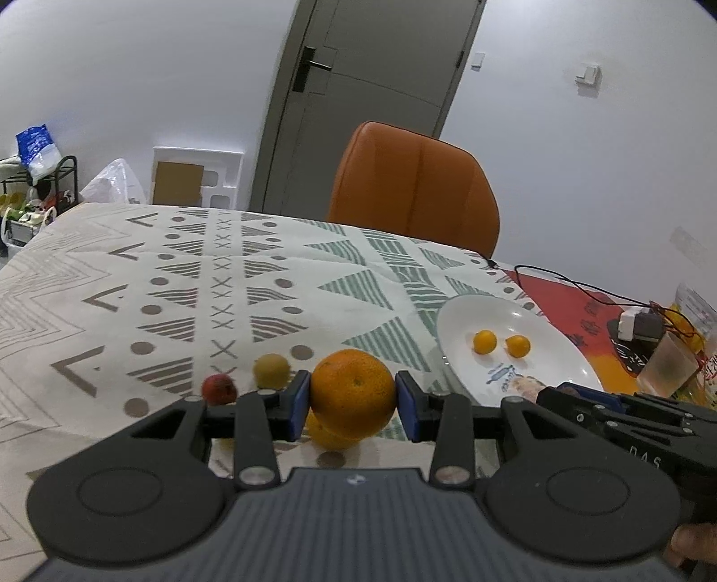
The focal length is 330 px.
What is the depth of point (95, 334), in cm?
20.0
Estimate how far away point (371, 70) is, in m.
1.33
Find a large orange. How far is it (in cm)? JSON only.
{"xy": [352, 384], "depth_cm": 12.9}
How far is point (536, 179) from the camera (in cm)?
102.4
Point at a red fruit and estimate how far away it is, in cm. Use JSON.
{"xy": [218, 387], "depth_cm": 19.2}
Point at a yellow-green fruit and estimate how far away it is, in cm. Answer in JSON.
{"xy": [272, 368], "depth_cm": 21.8}
